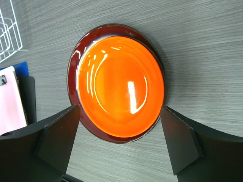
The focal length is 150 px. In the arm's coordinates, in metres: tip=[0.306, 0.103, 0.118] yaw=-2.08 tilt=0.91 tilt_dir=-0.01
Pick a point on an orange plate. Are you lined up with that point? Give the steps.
Orange plate: at (121, 85)
Going straight down, the gripper lands at: (147, 98)
Gap right in the picture ≈ -0.045 m
Gap up in the picture ≈ 0.017 m
Picture right, in the arm's axes = (cos(yaw), sin(yaw)) = (cos(-2.08), sin(-2.08)) = (-0.487, -0.873)
Picture up, in the arm's axes = (-sin(yaw), cos(yaw)) = (0.873, -0.487)
Move = gap right × picture right + gap up × picture up = -0.045 × (-0.487, -0.873) + 0.017 × (0.873, -0.487) = (0.037, 0.031) m
Goal = tip + move = (0.306, 0.103) + (0.037, 0.031) = (0.343, 0.134) m
Distance to move = √(0.037² + 0.031²) = 0.048 m
Lined up (within 0.02 m)? 0.048 ≥ 0.02, so no
